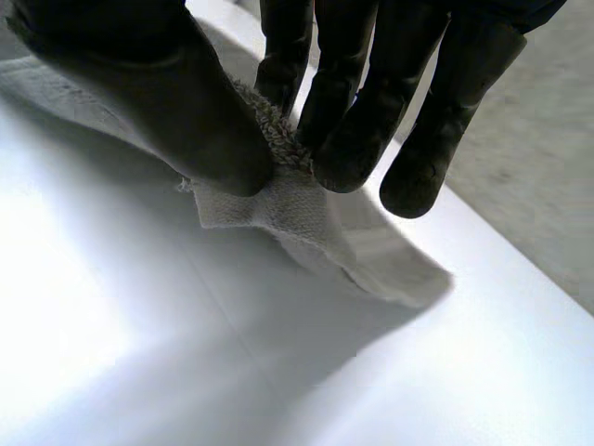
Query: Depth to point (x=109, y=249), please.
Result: about 24.2 centimeters
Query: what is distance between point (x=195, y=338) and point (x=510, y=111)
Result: about 59.2 centimeters
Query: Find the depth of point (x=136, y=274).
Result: about 23.8 centimeters
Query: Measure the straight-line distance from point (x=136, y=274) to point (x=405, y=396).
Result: about 20.9 centimeters
